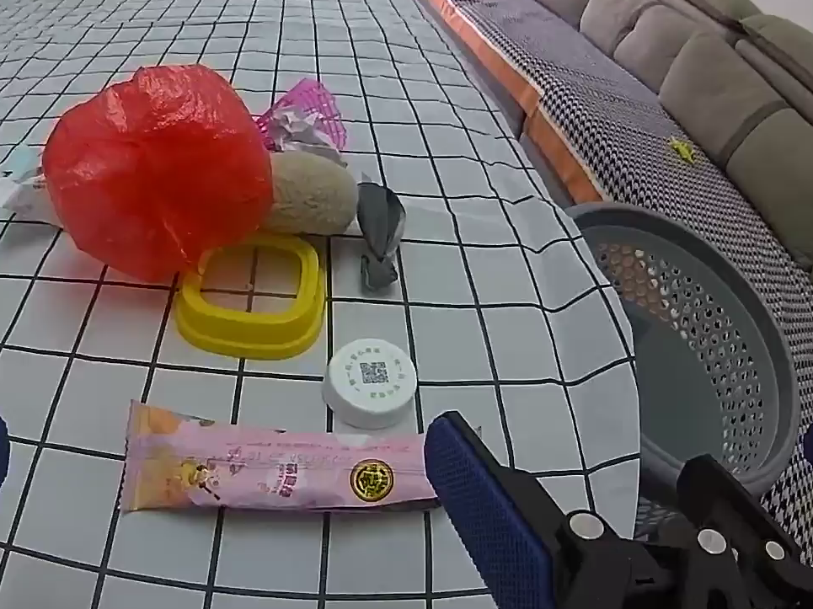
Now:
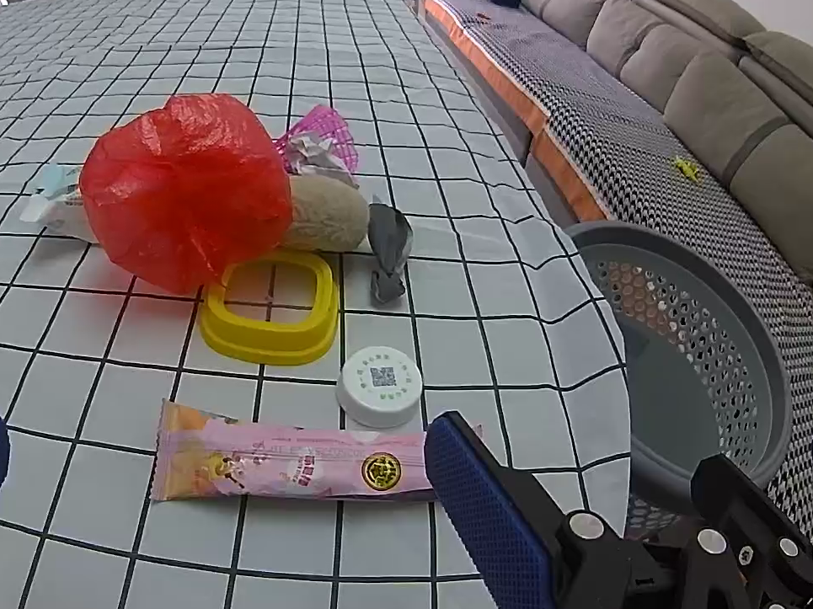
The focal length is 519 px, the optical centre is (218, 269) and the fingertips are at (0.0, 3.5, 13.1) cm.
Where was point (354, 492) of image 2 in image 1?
[340, 504]
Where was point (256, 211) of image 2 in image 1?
[232, 192]
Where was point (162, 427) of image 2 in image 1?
[131, 431]
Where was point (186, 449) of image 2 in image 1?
[156, 455]
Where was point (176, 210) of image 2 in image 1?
[146, 191]
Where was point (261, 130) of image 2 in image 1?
[238, 104]
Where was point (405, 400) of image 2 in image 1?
[398, 399]
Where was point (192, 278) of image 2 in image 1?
[165, 265]
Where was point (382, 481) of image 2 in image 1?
[372, 491]
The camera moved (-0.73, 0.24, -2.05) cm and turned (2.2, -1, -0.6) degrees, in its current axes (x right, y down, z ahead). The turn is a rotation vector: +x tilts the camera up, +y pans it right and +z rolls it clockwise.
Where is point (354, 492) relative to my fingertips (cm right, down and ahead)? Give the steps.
In image 1: (340, 504)
Lens distortion: large, but it has little effect on this depth
Without the rotation = (340, 504) rotated by (-2.2, 1, 0.6) degrees = (349, 531)
Parallax in y = 531 - 492 = 39 px
Pixels from centre = 531 - 269 = 262 px
Depth = (focal length × move down - pixels from centre × move ahead) / parallax = (519 × 0.24 - 262 × (-2.05)) / 39 = (124.56 - (-537.1)) / 39 = 661.66 / 39 = 17.0 cm
Right of the camera ≈ 4.9 cm
Down from the camera ≈ 8.0 cm
Offset = (right, down, depth) - fingertips = (4.9, 8.0, 17.0) - (0.0, 3.5, 13.1) = (4.9, 4.5, 3.9) cm
Between the fingers? no
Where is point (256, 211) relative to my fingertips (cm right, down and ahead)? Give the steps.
In image 1: (232, 192)
Lens distortion: small
Without the rotation = (232, 192) rotated by (-2.2, 1, 0.6) degrees = (242, 212)
Parallax in x = 242 - 256 = -14 px
Pixels from centre = 242 - 218 = 24 px
Depth = (focal length × move right - pixels from centre × move ahead) / parallax = (519 × (-0.73) - 24 × (-2.05)) / (-14) = (-378.87 - (-49.2)) / (-14) = -329.67 / (-14) = 23.5 cm
Right of the camera = (x - centre x) × depth / focal length = (256 - 218) × 23.5 / 519 = 1.7 cm
Down from the camera = (y - centre y) × depth / focal length = (211 - 269) × 23.5 / 519 = -2.6 cm
Offset = (right, down, depth) - fingertips = (1.7, -2.6, 23.5) - (0.0, 3.5, 13.1) = (1.7, -6.1, 10.4) cm
Between the fingers? no
